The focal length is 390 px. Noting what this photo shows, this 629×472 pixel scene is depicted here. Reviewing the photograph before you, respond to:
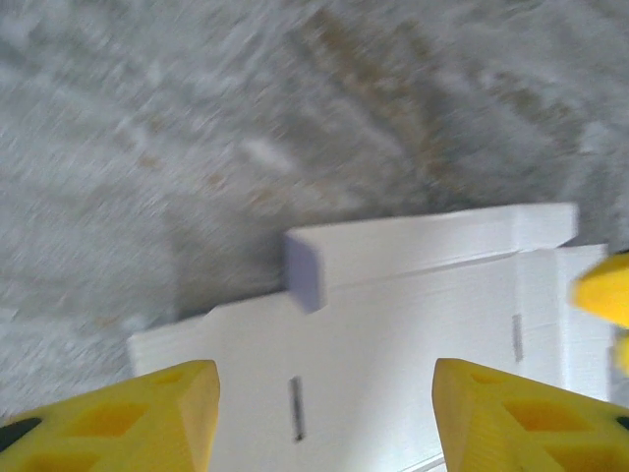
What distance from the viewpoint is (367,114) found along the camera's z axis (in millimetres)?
249

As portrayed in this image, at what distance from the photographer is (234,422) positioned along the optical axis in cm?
21.5

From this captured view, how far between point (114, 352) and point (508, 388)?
0.182m

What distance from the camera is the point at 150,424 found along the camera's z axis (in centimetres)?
6.2

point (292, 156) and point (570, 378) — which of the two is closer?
point (292, 156)

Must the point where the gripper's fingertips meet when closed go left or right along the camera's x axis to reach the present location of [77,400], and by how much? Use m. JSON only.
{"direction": "left", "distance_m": 0.046}

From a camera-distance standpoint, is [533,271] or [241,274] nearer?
[241,274]

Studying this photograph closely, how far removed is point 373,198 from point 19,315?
7.82 inches

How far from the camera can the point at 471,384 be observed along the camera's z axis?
0.074 metres

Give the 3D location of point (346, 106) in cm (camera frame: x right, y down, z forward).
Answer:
(1.7, -8.2, 24.3)

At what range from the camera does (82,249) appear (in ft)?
0.600

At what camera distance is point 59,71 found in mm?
178

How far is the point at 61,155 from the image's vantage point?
0.586 feet

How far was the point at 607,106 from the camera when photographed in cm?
36.2

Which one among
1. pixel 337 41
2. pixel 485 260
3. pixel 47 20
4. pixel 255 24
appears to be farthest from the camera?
pixel 485 260

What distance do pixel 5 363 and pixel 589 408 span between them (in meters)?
0.216

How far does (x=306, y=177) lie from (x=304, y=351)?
10.5cm

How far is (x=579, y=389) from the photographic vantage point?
13.73 inches

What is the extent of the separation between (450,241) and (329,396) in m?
0.137

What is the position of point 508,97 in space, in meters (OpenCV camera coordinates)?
(0.151, -0.110, 0.305)

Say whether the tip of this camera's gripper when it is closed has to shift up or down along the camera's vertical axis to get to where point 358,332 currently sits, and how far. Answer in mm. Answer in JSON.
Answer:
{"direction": "down", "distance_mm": 27}

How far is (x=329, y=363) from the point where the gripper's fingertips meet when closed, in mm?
154

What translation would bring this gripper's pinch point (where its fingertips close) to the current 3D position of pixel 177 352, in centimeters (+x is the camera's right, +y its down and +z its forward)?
(-7.6, 2.6, 10.9)

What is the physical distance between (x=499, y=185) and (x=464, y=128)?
55 millimetres

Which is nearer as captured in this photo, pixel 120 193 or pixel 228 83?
pixel 120 193

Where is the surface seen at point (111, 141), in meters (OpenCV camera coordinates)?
(-0.102, -0.047, 0.187)

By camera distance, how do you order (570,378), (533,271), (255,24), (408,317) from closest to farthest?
(255,24), (408,317), (533,271), (570,378)
